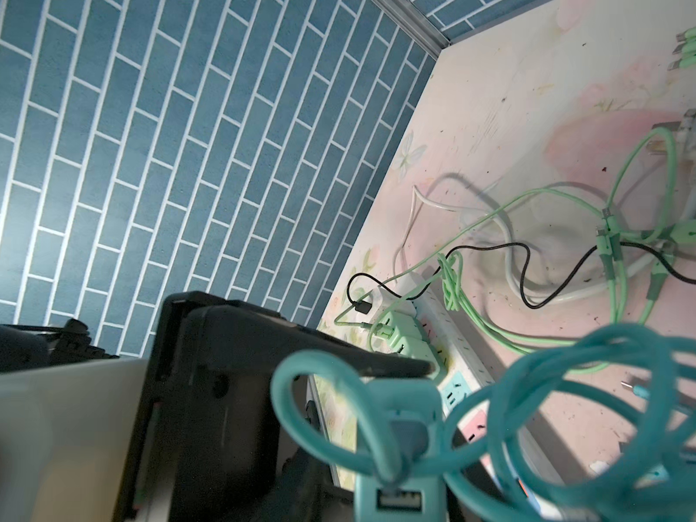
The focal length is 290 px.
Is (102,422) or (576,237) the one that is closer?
(102,422)

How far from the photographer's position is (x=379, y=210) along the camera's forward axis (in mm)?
636

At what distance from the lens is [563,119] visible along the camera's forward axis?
11.74 inches

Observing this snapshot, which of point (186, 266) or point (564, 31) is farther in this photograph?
point (186, 266)

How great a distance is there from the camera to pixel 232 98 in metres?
0.60

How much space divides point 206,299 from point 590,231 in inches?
11.67

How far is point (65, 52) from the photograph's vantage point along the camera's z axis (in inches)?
20.86

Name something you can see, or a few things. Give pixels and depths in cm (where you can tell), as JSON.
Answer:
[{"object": "teal plug", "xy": [391, 451]}, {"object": "black cable", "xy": [564, 288]}, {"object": "white power strip", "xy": [456, 361], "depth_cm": 28.5}, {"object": "teal cable", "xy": [588, 361]}]

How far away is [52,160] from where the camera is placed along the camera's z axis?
56.7cm

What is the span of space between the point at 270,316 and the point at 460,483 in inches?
4.31

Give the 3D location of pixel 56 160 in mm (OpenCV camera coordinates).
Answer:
(-491, -159, 568)

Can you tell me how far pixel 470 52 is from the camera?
50.9 centimetres

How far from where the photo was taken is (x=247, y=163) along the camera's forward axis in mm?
644

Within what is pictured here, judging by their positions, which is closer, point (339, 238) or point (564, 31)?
point (564, 31)

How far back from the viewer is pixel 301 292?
2.531 feet

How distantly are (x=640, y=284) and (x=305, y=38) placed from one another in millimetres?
656

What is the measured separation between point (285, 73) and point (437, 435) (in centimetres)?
67.6

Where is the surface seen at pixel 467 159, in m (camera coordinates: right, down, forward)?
(0.178, -0.138, 0.421)
